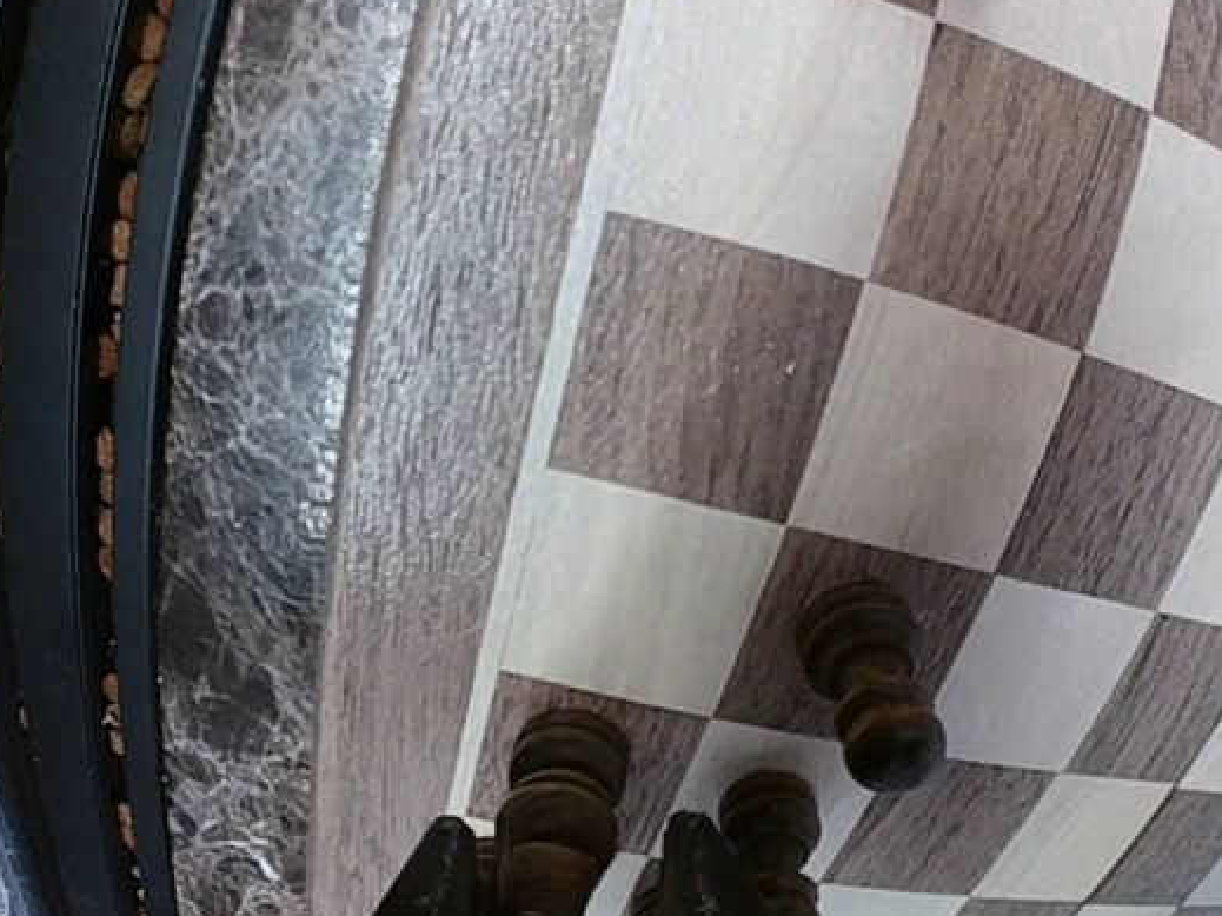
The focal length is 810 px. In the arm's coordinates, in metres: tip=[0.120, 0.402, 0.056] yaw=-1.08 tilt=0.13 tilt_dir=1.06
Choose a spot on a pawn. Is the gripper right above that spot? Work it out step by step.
Pawn: pixel (858, 629)
Spot straight below the gripper: (570, 852)
Error right in the picture ≈ 0.033 m
Error up in the picture ≈ 0.029 m
Picture right, in the arm's axes = (cos(yaw), sin(yaw)) = (cos(-1.08), sin(-1.08)) = (0.471, -0.882)
Picture up, in the arm's axes = (-sin(yaw), cos(yaw)) = (0.882, 0.471)
Move = error right × picture right + error up × picture up = 0.033 × (0.471, -0.882) + 0.029 × (0.882, 0.471) = (0.041, -0.015) m
Goal = tip + move = (0.120, 0.402) + (0.041, -0.015) = (0.161, 0.387) m
Length of the move = √(0.041² + (-0.015)²) = 0.044 m
Lined up (within 0.02 m)? 0.044 ≥ 0.02, so no
